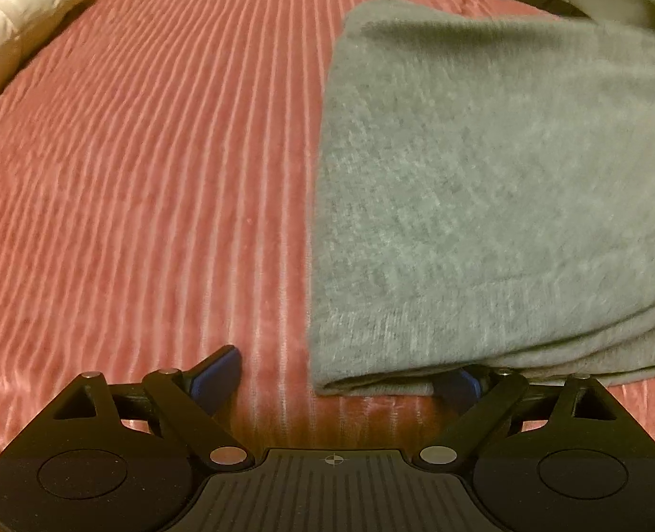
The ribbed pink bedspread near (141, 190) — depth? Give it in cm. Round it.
About 20 cm.
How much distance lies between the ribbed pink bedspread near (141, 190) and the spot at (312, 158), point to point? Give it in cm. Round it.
About 11 cm.
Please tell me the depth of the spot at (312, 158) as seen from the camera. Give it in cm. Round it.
About 21 cm.
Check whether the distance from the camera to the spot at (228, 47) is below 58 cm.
Yes.
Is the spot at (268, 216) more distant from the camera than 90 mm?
Yes.
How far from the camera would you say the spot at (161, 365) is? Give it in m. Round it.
About 0.16 m.
